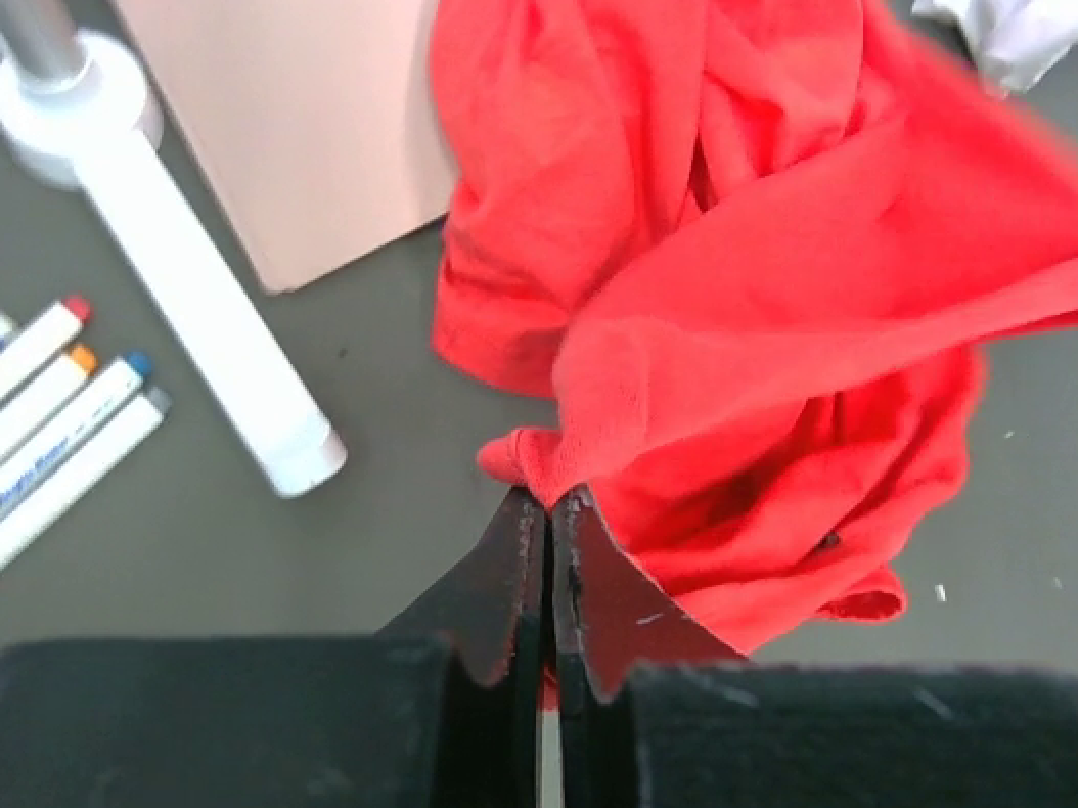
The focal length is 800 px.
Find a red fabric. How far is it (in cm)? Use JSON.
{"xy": [747, 221], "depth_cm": 29.1}
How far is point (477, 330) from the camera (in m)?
0.330
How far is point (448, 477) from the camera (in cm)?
33.0
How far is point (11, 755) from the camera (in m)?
0.032
